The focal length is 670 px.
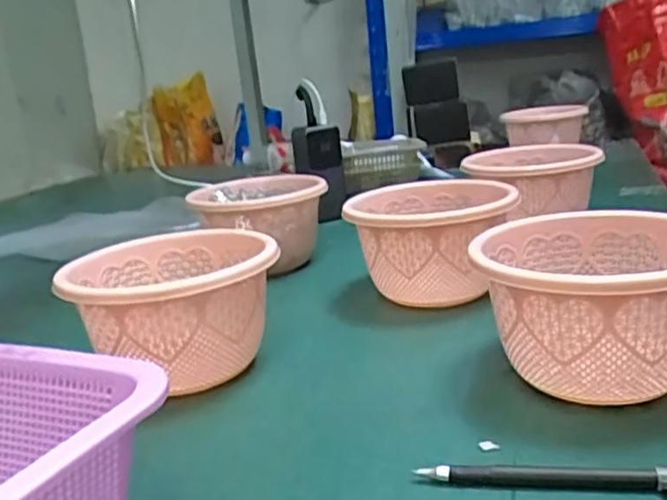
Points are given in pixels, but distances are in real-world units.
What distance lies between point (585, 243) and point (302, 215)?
30.7cm

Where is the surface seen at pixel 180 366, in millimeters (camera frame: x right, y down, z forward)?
(-97, 74, 431)

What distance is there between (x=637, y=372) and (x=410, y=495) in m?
0.142

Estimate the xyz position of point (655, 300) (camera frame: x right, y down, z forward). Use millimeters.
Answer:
(165, 26, 339)

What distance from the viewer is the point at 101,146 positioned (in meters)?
2.410

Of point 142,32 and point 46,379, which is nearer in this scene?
point 46,379

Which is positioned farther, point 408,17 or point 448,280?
point 408,17

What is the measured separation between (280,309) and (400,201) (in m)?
0.156

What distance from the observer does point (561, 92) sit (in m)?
2.548

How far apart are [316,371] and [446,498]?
6.27 inches

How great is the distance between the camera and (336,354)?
484mm

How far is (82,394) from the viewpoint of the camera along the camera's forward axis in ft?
1.050

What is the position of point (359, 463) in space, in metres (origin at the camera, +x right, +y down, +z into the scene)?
(0.014, 0.114, 0.356)

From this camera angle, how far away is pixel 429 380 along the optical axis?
43.0 centimetres

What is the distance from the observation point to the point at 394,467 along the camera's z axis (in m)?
0.350

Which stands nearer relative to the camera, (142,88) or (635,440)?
(635,440)

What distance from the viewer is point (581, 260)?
46.1cm

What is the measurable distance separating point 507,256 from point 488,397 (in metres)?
0.100

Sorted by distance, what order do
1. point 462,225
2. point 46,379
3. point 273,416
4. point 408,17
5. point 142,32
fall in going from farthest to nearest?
point 142,32 → point 408,17 → point 462,225 → point 273,416 → point 46,379

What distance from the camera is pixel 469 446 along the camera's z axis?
0.355m

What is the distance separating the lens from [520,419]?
0.375m

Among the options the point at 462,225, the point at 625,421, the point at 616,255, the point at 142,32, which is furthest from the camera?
the point at 142,32

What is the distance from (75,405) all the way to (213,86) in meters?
2.014
